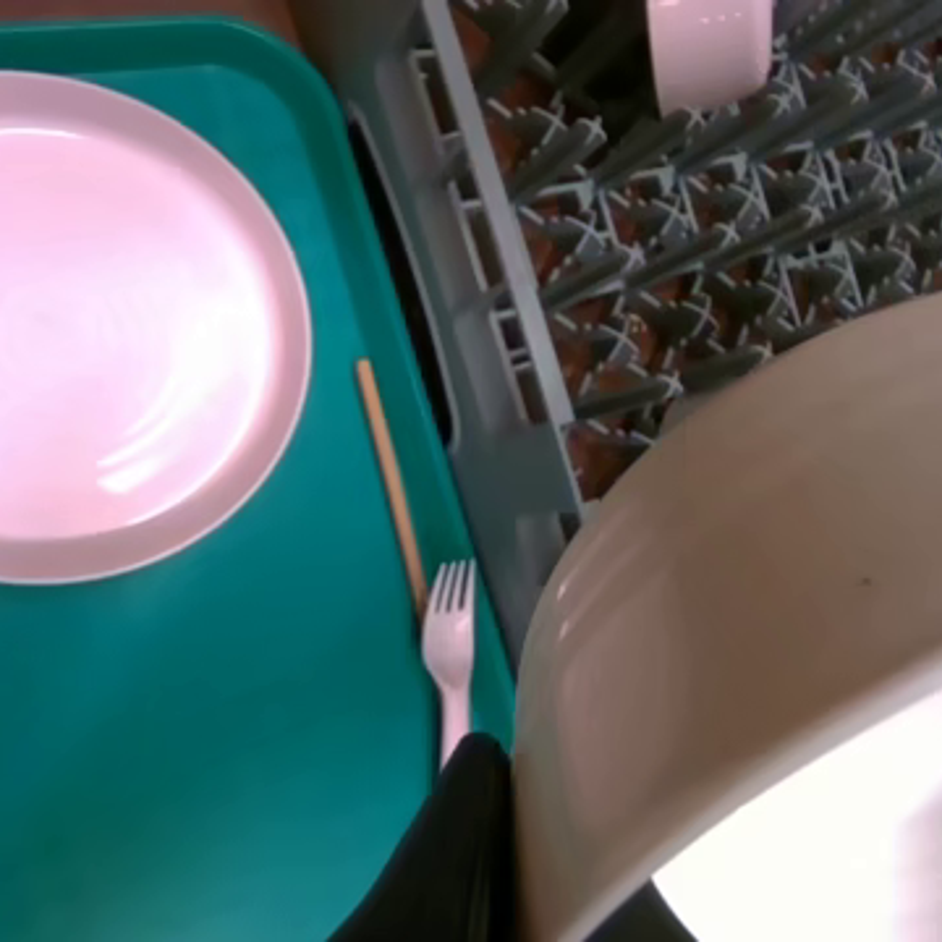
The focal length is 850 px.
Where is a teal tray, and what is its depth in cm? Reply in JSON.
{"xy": [105, 760], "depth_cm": 32.0}
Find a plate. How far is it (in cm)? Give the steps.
Pixel: (19, 317)
Opposite edges: (14, 74), (14, 582)
Size in pixels = 582 - 74 = 508 px
Physical size ~ 18.4 cm
Depth = focal length * physical size / size in pixels = 850 * 18.4 / 508 = 30.8 cm
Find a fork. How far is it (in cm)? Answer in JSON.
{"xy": [448, 626], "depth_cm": 36.8}
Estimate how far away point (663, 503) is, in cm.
8.4
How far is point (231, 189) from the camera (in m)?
0.342
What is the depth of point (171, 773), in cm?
33.0
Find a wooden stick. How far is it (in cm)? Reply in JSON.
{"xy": [367, 375], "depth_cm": 37.3}
